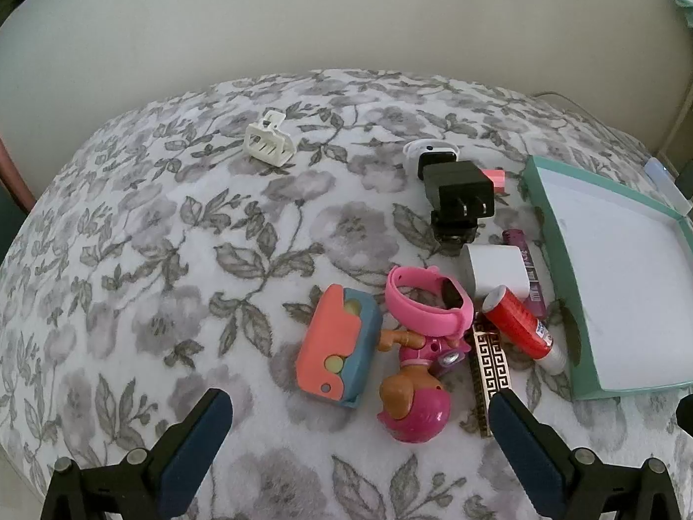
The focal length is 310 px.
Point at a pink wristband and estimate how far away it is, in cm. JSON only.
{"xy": [429, 320], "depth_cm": 16.2}
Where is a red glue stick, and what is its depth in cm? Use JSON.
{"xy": [501, 307], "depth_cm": 16.5}
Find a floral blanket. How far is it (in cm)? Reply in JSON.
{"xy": [171, 267], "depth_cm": 23.0}
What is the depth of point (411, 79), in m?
0.390
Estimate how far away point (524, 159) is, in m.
0.288
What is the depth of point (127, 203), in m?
0.280
